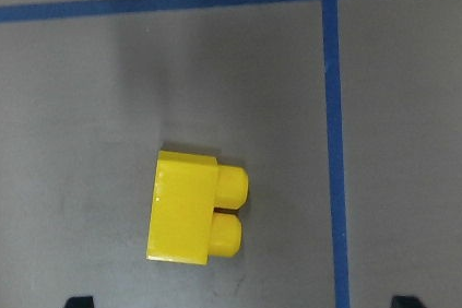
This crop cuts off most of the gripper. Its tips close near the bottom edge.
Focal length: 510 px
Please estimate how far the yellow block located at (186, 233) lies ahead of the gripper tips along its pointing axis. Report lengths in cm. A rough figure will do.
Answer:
approx. 14 centimeters
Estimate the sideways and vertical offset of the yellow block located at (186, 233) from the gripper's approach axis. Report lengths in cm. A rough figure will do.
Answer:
left 3 centimeters, down 2 centimeters
